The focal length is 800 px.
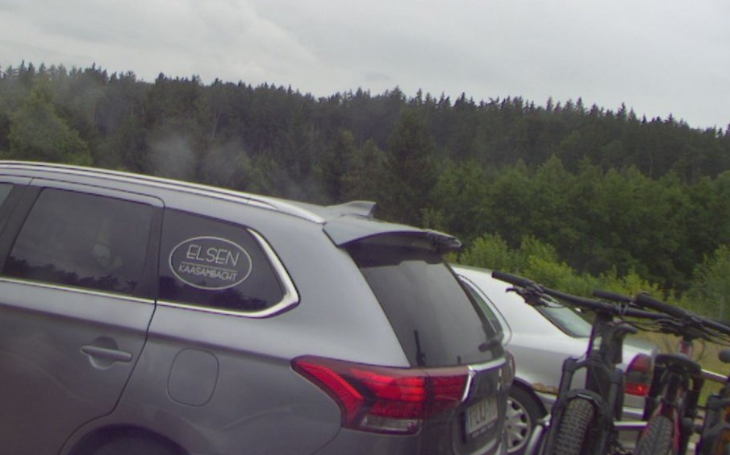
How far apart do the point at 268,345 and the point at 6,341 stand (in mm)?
1157

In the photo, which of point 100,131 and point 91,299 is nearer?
point 91,299

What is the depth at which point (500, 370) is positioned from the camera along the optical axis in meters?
2.47

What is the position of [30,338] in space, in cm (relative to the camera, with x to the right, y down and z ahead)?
(-131, 42, 296)

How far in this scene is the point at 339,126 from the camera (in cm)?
7482

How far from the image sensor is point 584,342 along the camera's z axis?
2.36m

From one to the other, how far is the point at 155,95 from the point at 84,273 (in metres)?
65.8

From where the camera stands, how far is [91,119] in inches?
2647

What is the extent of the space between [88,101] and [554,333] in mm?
70234

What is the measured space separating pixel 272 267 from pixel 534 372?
3.03 feet

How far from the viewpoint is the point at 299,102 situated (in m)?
59.3

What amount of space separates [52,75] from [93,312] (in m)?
54.2

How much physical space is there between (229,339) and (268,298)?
0.21 meters

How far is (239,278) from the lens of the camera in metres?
2.80

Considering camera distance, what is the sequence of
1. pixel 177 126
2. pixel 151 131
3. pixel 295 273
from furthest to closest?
pixel 151 131 > pixel 177 126 > pixel 295 273

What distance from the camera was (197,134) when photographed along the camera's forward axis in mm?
54324

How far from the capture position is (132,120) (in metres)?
63.7

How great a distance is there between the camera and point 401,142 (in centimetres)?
5411

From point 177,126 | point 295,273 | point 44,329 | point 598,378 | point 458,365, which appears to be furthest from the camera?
point 177,126

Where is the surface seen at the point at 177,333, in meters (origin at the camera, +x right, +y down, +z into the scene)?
(-0.66, 0.36, 2.75)

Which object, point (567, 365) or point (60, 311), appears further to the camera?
point (60, 311)

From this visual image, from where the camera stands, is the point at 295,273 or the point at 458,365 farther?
the point at 295,273

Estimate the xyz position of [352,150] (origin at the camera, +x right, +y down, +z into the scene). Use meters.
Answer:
(-1.42, -6.80, 74.03)
